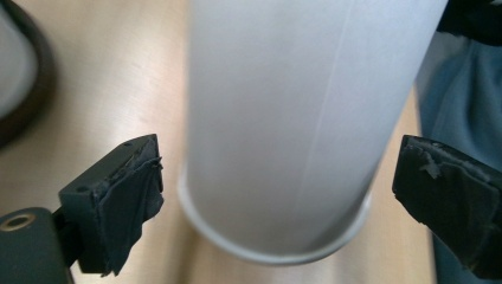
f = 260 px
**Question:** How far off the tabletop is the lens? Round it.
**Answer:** Approximately 16 centimeters.

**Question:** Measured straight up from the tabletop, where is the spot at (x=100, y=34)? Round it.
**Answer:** Approximately 0 centimeters.

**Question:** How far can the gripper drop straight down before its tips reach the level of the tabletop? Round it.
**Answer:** Approximately 5 centimeters.

